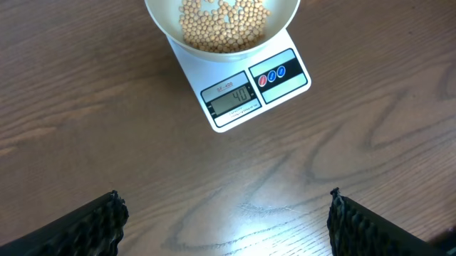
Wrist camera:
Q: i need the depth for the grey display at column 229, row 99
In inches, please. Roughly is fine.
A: 12 inches
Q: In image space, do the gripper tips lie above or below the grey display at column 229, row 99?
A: below
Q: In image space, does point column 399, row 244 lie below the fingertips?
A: yes
